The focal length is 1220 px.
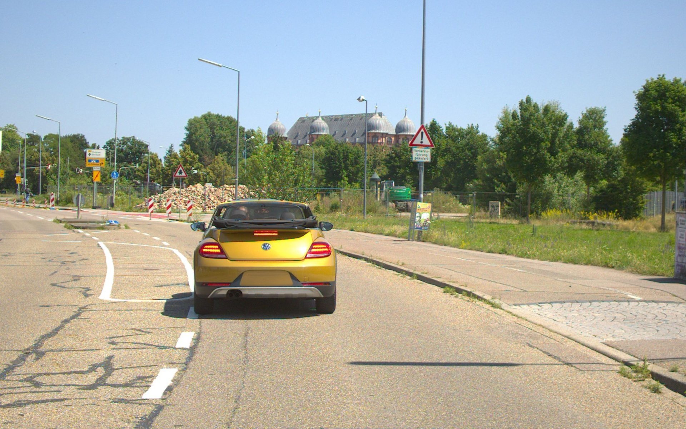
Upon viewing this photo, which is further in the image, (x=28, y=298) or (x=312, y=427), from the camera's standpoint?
(x=28, y=298)

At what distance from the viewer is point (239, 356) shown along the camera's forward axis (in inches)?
462

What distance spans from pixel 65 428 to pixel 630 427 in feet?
12.4

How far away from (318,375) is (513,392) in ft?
5.80

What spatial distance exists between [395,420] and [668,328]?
6647 millimetres

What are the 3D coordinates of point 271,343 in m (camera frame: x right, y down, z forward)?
(-0.72, 1.38, 12.74)

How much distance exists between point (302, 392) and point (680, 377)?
3158 mm

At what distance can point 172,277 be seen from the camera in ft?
73.6

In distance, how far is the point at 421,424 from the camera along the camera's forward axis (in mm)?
8312

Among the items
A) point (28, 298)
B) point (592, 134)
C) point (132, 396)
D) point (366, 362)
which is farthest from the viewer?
point (592, 134)

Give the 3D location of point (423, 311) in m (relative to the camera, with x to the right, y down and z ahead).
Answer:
(1.10, 1.34, 16.27)

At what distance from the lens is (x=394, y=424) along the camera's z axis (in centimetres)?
825

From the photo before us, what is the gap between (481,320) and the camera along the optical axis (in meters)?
15.2

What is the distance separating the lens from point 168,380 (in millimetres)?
10097

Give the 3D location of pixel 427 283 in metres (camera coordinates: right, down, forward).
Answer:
(1.48, 1.24, 20.89)

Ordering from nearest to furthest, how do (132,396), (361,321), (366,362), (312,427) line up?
(312,427) < (132,396) < (366,362) < (361,321)

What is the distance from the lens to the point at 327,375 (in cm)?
1043

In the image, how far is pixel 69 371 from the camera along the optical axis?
1088 centimetres

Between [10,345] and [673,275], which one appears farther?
[673,275]

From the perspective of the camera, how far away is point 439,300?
58.6 ft

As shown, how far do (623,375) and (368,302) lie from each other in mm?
7241

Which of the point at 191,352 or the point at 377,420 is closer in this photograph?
the point at 377,420

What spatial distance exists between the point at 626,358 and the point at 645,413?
2.86 meters
